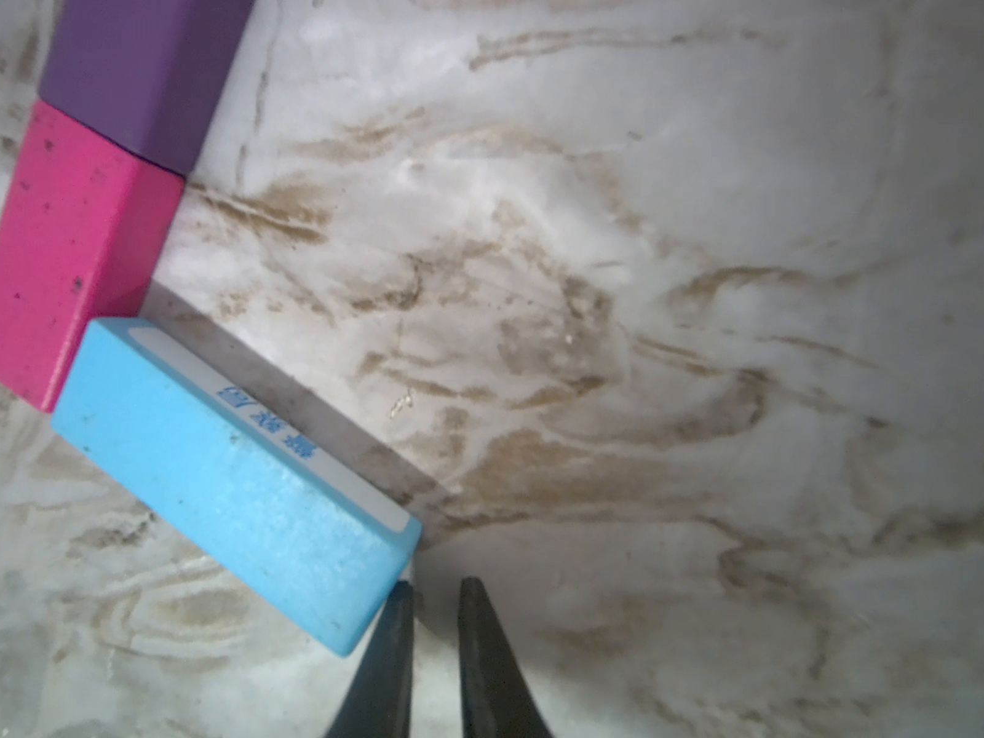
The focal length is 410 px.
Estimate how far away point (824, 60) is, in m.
0.075
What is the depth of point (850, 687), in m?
0.084
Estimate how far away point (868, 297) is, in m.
0.077
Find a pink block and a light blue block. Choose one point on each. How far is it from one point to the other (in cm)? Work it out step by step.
Pink block: pixel (91, 203), depth ≈ 9.0 cm
Light blue block: pixel (227, 472), depth ≈ 8.9 cm
Offset across the image ≈ 6.2 cm
Depth offset = 9.0 - 8.9 = 0.1 cm
Distance = sqrt(offset across the image^2 + depth offset^2) = sqrt(6.2^2 + 0.1^2) = 6.2 cm
